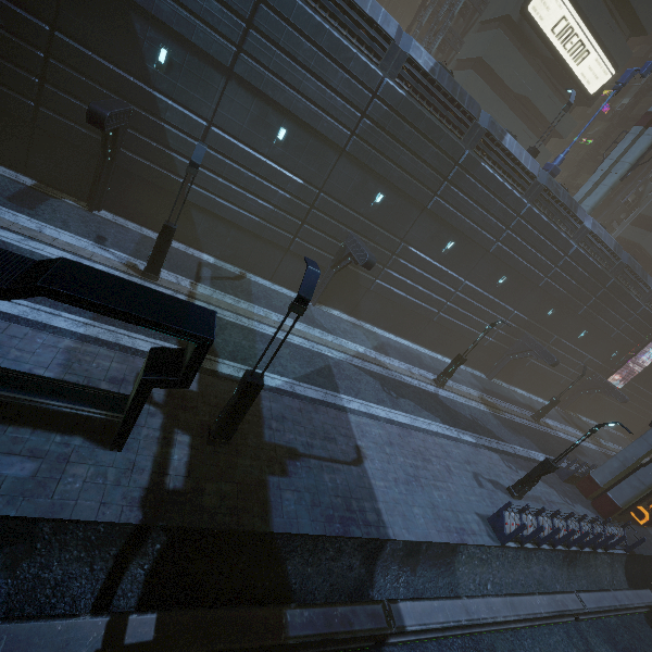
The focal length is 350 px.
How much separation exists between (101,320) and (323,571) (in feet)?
32.6

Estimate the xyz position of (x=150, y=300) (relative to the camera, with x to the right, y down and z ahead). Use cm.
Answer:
(-346, -50, 697)

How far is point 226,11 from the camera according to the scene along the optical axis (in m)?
14.0

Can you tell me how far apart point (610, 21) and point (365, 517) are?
1599 inches

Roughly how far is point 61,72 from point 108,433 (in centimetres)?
1469

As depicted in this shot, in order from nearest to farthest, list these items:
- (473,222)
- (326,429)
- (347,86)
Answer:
(326,429), (347,86), (473,222)

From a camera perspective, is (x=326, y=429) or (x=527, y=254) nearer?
(x=326, y=429)

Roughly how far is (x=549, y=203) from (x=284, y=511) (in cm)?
2463

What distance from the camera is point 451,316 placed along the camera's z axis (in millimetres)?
25588

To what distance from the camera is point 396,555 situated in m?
10.5

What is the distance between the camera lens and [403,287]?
75.9 ft

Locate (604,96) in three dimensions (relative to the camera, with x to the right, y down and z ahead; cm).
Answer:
(3408, -2801, 4157)

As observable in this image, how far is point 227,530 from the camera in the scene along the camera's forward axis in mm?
8129

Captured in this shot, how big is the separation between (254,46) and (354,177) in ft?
23.4

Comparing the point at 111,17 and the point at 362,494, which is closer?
the point at 362,494

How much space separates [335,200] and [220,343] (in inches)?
422

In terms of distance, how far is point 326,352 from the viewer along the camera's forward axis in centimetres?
1761

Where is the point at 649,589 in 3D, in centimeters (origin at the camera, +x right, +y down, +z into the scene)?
(1592, 1297, 1666)

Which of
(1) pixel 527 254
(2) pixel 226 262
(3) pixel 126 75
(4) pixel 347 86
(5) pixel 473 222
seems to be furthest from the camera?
(1) pixel 527 254

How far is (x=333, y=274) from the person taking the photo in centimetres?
2067

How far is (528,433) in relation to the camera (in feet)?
79.5

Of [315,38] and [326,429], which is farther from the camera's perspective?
[315,38]

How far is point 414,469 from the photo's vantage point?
13678 millimetres
